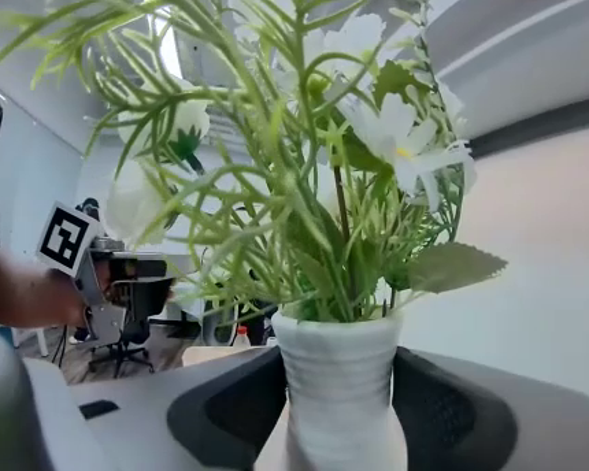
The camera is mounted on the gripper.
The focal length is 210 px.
The point at (484,344) is how far from the camera? -> approximately 50.1 centimetres
Depth-wise, which is further back, the point at (322,389) or the point at (477,128)? -> the point at (477,128)
How far is the point at (470,221) from me, looking through this camera? -> approximately 65.6 centimetres
